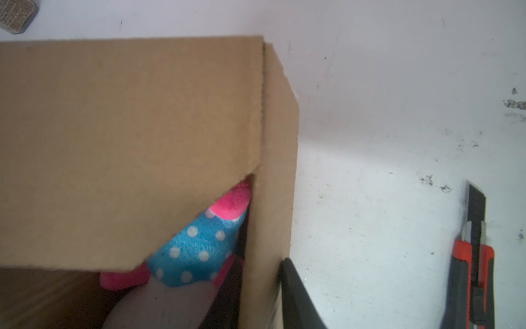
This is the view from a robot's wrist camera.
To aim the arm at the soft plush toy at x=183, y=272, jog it 5.6 cm to the left and 4.1 cm down.
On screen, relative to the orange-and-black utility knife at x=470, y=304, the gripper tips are higher.
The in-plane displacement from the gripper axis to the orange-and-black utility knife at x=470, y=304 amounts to 20.7 cm to the right and 11.2 cm down.
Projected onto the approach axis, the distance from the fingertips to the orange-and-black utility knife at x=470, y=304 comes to 3.9 cm.
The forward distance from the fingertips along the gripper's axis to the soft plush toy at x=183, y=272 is 2.5 cm.
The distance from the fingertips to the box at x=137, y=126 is 8.1 cm.
